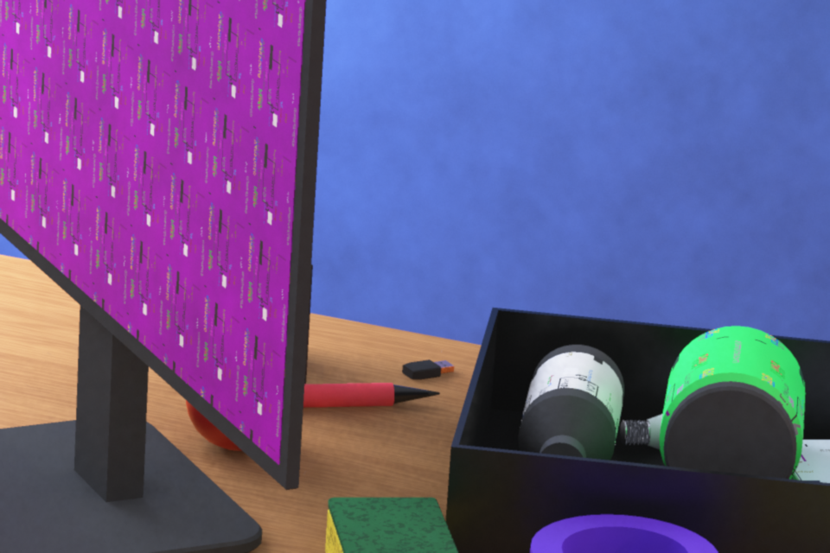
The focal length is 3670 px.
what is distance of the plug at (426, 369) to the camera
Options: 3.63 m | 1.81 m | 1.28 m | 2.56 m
2.56 m
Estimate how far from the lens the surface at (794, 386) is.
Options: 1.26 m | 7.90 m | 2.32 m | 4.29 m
2.32 m
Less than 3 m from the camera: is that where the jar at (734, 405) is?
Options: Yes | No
Yes
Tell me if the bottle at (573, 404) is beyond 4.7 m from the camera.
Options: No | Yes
No
